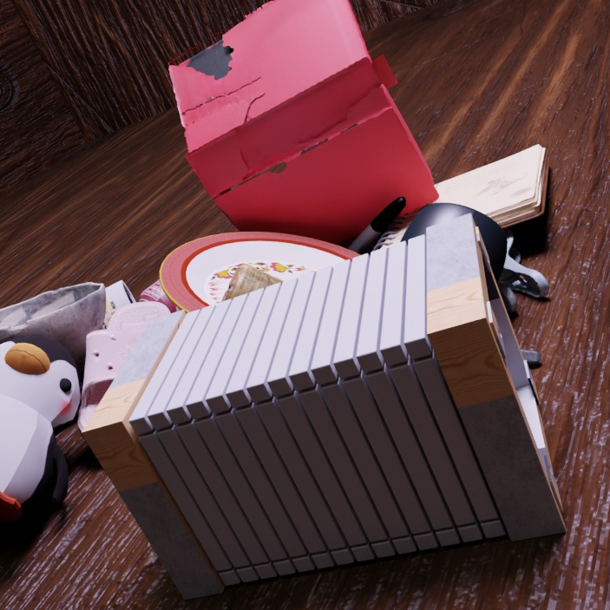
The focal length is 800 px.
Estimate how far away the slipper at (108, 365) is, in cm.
82.5
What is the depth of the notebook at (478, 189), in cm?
84.8
